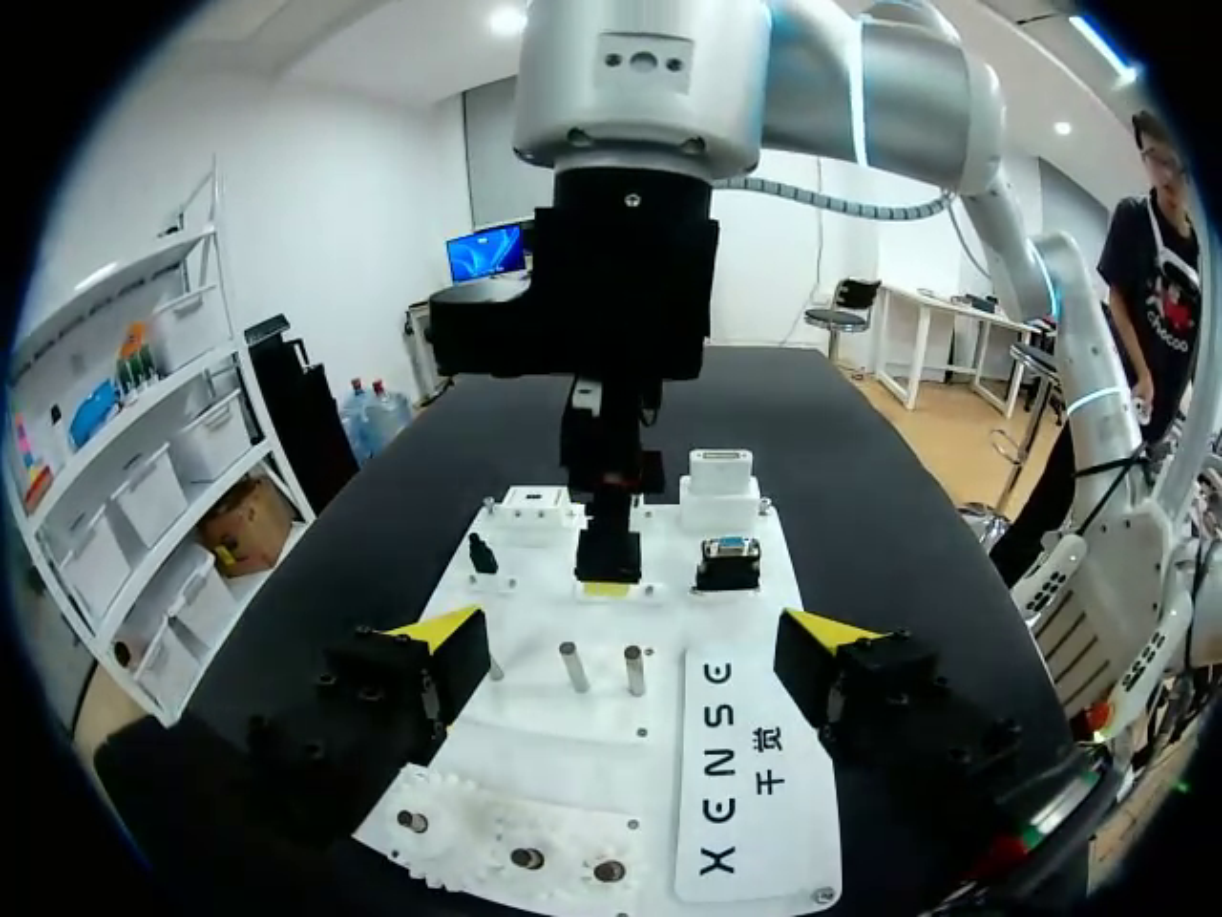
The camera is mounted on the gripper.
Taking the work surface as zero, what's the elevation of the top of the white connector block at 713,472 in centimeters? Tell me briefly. Its top is 6.3 centimetres up.
